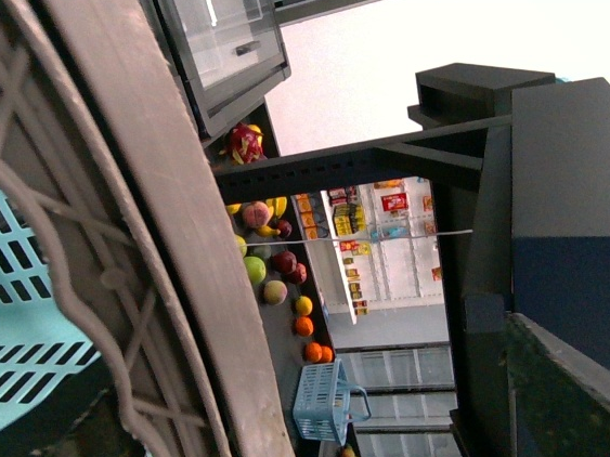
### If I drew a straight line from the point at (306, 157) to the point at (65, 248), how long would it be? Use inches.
~24.9 inches

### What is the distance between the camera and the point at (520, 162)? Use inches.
~13.6 inches

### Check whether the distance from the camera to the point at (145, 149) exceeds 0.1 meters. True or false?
false

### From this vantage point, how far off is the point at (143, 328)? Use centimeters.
~6.5 centimeters

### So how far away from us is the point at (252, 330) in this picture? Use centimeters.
~7.7 centimeters

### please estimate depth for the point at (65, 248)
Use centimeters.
~6.1 centimeters

